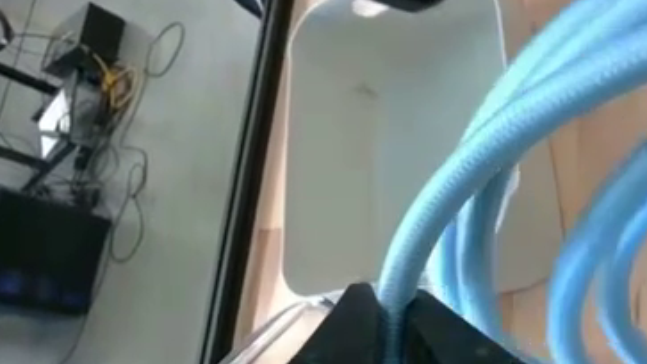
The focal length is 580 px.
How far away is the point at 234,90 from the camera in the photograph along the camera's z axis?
7.966 feet

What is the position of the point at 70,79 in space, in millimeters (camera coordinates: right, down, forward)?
(-1453, -585, 3376)

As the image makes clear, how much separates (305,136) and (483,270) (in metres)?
0.27

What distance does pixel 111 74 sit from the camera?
10.771 ft

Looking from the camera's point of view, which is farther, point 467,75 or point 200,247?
point 200,247

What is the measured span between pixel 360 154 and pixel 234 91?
2094mm

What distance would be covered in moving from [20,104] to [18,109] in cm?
3.7

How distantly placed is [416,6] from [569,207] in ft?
0.64

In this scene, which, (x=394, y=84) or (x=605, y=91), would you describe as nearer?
(x=605, y=91)

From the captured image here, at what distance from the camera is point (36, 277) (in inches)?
100.05

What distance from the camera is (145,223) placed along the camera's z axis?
2.56m

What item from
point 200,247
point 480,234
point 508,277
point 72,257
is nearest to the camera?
point 480,234

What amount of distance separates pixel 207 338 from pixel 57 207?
7.961 ft

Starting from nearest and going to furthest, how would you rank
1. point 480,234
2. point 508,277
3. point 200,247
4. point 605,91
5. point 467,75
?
point 605,91 → point 480,234 → point 508,277 → point 467,75 → point 200,247

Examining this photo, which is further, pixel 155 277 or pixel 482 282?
pixel 155 277

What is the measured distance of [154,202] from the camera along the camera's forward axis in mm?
2578

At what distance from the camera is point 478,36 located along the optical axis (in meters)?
0.37

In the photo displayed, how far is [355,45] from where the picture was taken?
1.260 ft

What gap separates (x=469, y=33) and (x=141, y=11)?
3.32 m

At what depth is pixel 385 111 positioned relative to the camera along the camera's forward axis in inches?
16.07

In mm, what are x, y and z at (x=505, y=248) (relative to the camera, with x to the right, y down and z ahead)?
(93, 34, 291)

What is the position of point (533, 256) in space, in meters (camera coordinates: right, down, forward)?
(0.110, 0.039, 0.298)

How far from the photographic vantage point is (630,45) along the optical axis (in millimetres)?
74
